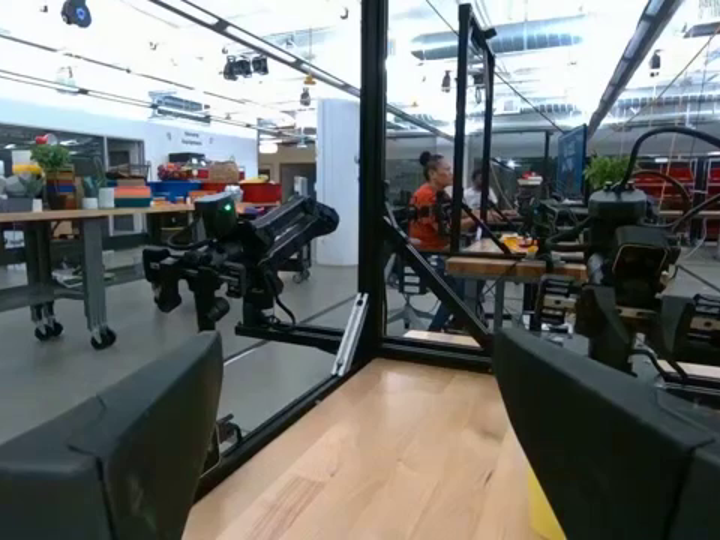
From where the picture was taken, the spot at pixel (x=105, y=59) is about 5.0 m away.
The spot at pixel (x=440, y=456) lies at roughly 0.5 m from the camera.
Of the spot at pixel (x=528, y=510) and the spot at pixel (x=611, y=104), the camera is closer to the spot at pixel (x=528, y=510).
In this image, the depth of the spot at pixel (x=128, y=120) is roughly 5.4 m.
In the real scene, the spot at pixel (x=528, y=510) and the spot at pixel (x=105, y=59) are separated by 5.9 m, point to point.
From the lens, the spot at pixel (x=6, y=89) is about 4.8 m away.
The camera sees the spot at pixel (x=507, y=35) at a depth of 4.9 m.
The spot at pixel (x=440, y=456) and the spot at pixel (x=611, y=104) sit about 5.3 m from each other.
